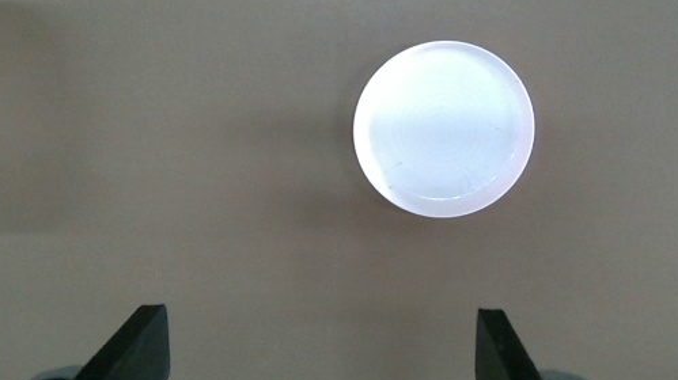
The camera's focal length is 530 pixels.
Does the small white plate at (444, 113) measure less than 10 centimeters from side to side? No
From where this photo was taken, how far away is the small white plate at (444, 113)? 55 centimeters
